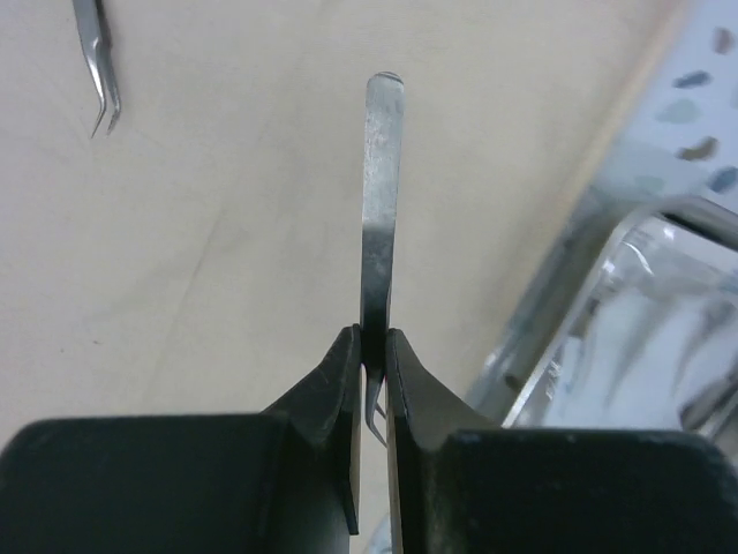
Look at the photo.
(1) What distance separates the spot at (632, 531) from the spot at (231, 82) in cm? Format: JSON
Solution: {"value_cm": 21.8}
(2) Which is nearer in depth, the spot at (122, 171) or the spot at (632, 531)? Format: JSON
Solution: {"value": "spot at (632, 531)"}
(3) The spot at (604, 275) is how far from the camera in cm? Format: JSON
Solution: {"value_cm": 22.6}
